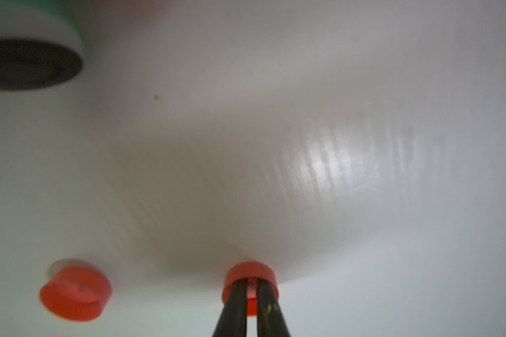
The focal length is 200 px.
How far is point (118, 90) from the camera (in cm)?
6.1
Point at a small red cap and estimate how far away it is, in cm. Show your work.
Position in the image: (74, 295)
Opposite edges: (51, 279), (103, 308)
Apparent span = sqrt((103 - 51)^2 + (308 - 279)^2) = 60 px
Actual span: about 2.6 cm
Distance from the camera = focal length * actual span / apparent span = 200 * 2.6 / 60 = 8.7 cm
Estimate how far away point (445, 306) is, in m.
0.108
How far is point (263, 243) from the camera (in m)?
0.088
